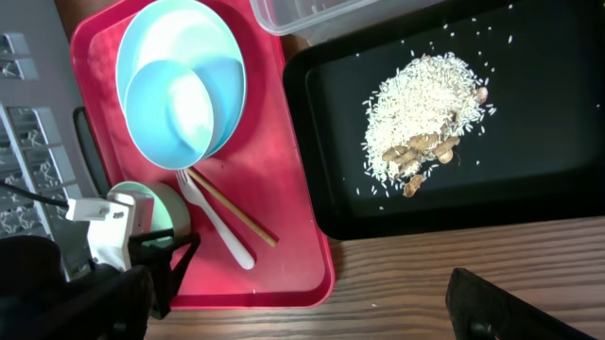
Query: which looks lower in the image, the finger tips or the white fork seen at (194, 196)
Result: the finger tips
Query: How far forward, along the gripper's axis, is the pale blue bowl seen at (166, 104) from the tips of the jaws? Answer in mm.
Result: 308 millimetres
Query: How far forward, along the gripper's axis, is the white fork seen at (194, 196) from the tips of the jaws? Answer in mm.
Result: 272 millimetres
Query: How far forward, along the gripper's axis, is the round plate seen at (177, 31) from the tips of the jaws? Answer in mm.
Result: 317 millimetres
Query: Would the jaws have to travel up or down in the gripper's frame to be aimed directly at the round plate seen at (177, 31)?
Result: up
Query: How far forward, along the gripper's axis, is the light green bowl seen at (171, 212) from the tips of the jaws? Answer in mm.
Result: 250 millimetres
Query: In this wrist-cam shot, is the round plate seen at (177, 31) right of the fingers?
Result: no
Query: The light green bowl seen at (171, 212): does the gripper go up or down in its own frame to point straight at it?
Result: down
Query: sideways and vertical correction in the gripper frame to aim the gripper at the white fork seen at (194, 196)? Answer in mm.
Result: left 138 millimetres, down 125 millimetres
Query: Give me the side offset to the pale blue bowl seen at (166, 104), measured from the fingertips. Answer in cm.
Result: left 16.8 centimetres
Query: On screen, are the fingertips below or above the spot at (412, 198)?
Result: below
